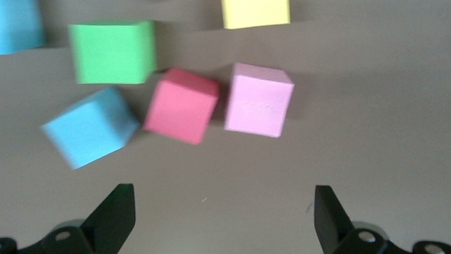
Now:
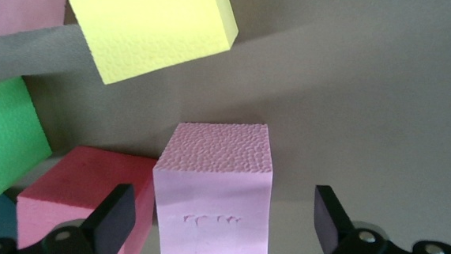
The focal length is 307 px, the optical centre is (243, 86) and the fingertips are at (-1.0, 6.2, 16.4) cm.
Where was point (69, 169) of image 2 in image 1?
[178, 76]
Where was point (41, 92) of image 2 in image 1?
[160, 31]
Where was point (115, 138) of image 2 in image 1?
[194, 66]
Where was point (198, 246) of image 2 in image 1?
[248, 119]
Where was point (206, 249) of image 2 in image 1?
[252, 121]
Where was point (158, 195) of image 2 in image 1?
[236, 88]
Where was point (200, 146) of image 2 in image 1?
[253, 71]
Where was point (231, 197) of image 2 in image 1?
[270, 95]
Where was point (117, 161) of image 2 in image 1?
[197, 77]
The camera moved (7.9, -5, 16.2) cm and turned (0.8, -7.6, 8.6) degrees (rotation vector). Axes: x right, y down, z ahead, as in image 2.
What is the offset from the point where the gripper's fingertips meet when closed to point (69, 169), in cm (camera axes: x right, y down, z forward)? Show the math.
Match in image 1: (178, 76)
Lens distortion: small
Corrected for the turn = (178, 76) rotated by (-0.8, 7.6, -8.6) degrees = (219, 87)
Disparity in x = 219 − 69 = 150 px
Pixels from centre = 219 − 243 = -24 px
Depth = (focal length × move right − pixels from centre × move ahead) / disparity = (307 × 7.9 − (-24) × 16.2) / 150 = (2425.3 − (-388.8)) / 150 = 2814.1 / 150 = 18.8 cm
Right of the camera = (x − centre x) × depth / focal length = (69 − 243) × 18.8 / 307 = -10.7 cm
Down from the camera = (y − centre y) × depth / focal length = (169 − 86) × 18.8 / 307 = 5.1 cm
Offset = (right, down, depth) − fingertips = (-10.7, 5.1, 18.8) − (-1.0, 6.2, 16.4) = (-9.7, -1.1, 2.4) cm
Between the fingers? no
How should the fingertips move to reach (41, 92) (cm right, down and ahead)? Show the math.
Match in image 1: (160, 31)
Lens distortion: small
Corrected for the turn = (160, 31) rotated by (-0.8, 7.6, -8.6) degrees = (196, 46)
Disparity in x = 196 − 41 = 155 px
Pixels from centre = 196 − 243 = -47 px
Depth = (focal length × move right − pixels from centre × move ahead) / disparity = (307 × 7.9 − (-47) × 16.2) / 155 = (2425.3 − (-761.4)) / 155 = 3186.7 / 155 = 20.6 cm
Right of the camera = (x − centre x) × depth / focal length = (41 − 243) × 20.6 / 307 = -13.6 cm
Down from the camera = (y − centre y) × depth / focal length = (92 − 86) × 20.6 / 307 = 0.4 cm
Offset = (right, down, depth) − fingertips = (-13.6, 0.4, 20.6) − (-1.0, 6.2, 16.4) = (-12.6, -5.8, 4.2) cm
Between the fingers? no
